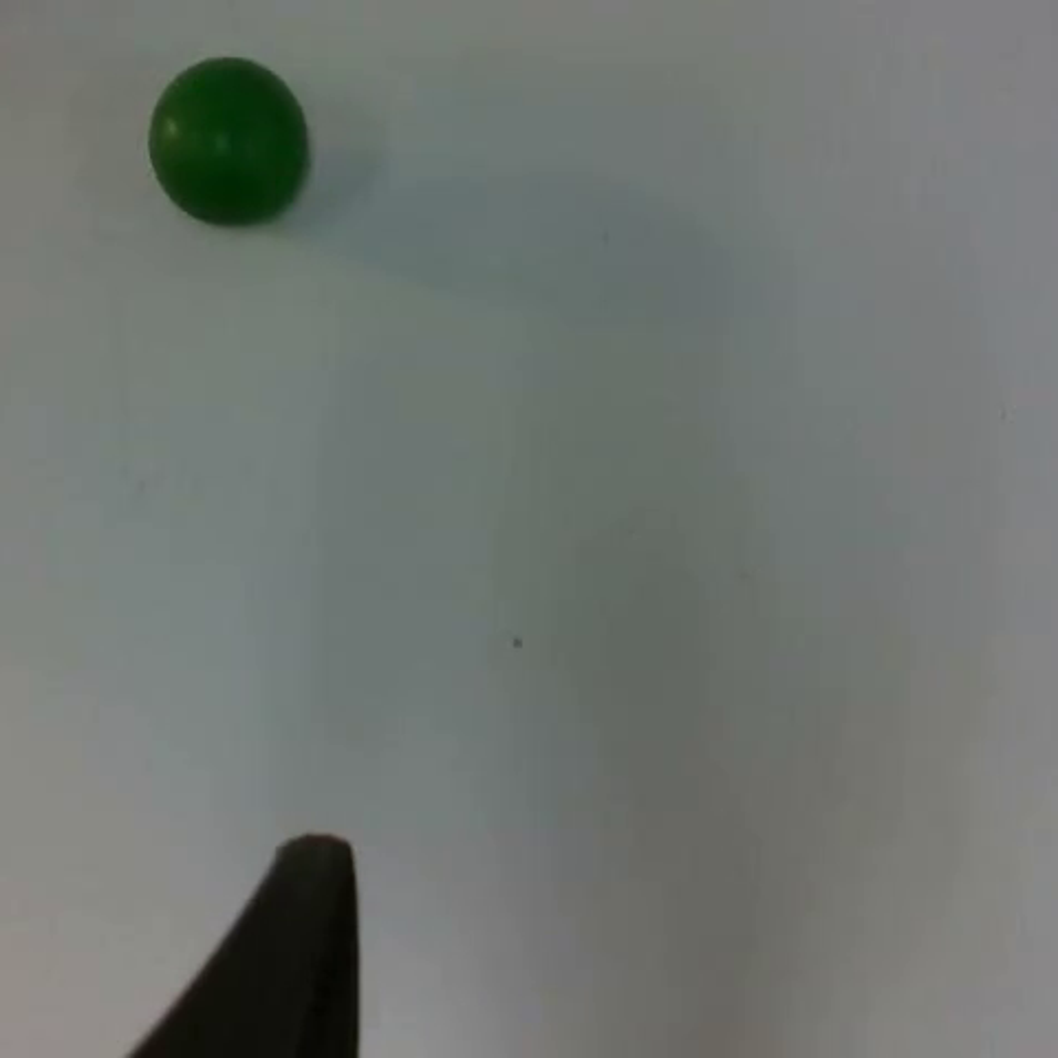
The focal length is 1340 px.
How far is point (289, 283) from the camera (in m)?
0.379
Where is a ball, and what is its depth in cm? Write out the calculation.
Location: (228, 142)
Edge pixels: (229, 58), (229, 223)
Apparent size = 223 − 58 = 165 px
Actual size ≈ 4.2 cm
Depth = focal length × actual size / apparent size = 1340 × 4.2 / 165 = 34.1 cm
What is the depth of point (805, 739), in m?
0.342
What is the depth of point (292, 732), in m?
0.348
